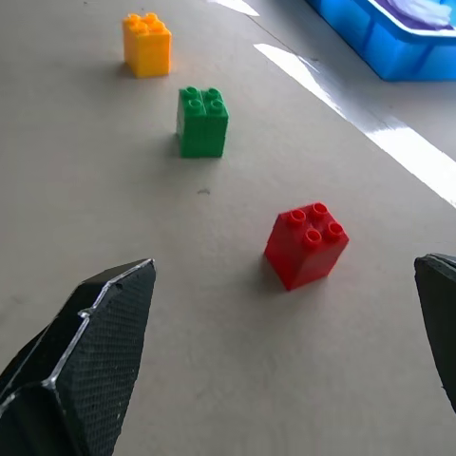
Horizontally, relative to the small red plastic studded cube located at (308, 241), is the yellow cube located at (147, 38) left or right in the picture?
left

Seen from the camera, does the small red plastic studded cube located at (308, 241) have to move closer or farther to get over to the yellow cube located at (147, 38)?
farther

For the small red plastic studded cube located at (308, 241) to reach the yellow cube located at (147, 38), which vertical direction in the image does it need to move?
up

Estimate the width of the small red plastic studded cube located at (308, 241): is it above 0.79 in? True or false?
true

